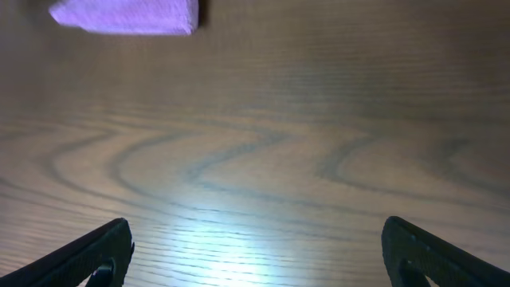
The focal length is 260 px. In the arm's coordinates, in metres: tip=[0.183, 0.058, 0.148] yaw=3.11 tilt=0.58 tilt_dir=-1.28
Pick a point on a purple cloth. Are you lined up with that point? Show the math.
Purple cloth: pixel (147, 17)
Where the gripper would land: (287, 197)
Offset right in the image ~ -0.152 m
Offset up in the image ~ 0.197 m
Image right, in the arm's axes = (cos(yaw), sin(yaw)) = (cos(3.11), sin(3.11)) = (-1.000, 0.032)
Image up, in the arm's axes = (-sin(yaw), cos(yaw)) = (-0.032, -1.000)
Move = offset right * image right + offset up * image up = -0.152 * (-1.000, 0.032) + 0.197 * (-0.032, -1.000) = (0.146, -0.202) m
Target = tip + move = (0.183, 0.058) + (0.146, -0.202) = (0.329, -0.144) m
Distance to move = sqrt(0.146**2 + (-0.202)**2) = 0.249 m
Lined up (within 0.02 m)? 0.249 >= 0.02, so no
